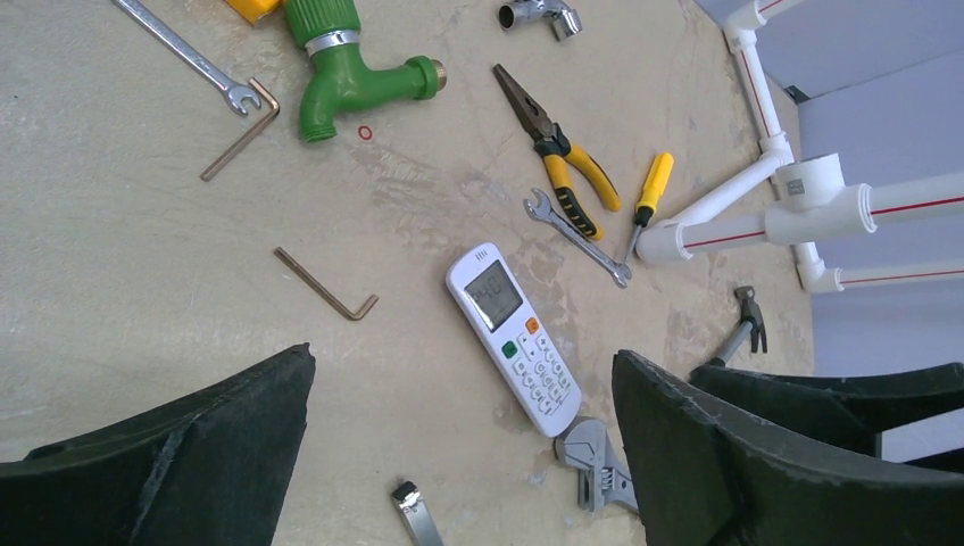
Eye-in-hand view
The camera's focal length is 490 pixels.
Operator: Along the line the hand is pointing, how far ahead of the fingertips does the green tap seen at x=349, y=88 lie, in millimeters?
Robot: About 183 mm.
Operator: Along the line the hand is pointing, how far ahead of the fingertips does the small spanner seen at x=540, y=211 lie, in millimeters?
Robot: About 216 mm.
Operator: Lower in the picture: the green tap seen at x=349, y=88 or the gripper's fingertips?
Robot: In the picture, the gripper's fingertips appear lower than the green tap seen at x=349, y=88.
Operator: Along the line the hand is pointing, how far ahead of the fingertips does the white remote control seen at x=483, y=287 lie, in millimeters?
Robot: About 128 mm.
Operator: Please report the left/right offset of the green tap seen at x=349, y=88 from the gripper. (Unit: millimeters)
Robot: Roughly 71 mm to the left.
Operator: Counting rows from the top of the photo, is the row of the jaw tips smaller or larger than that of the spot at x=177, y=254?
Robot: The row number is larger for the jaw tips.
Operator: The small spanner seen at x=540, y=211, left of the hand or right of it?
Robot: My answer: right.
